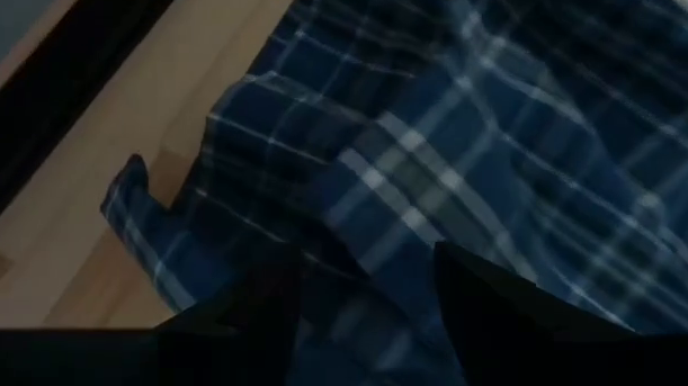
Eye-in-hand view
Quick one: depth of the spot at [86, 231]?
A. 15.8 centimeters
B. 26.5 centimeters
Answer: A
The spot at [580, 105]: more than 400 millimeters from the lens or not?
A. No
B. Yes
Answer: A
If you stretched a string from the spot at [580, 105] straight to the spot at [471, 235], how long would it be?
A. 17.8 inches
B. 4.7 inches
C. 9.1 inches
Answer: B
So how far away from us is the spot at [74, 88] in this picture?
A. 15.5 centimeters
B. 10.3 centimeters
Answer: A
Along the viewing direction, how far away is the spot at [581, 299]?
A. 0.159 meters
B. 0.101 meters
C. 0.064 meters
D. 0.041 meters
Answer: A
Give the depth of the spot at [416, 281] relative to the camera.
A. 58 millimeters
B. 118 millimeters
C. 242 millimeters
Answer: B
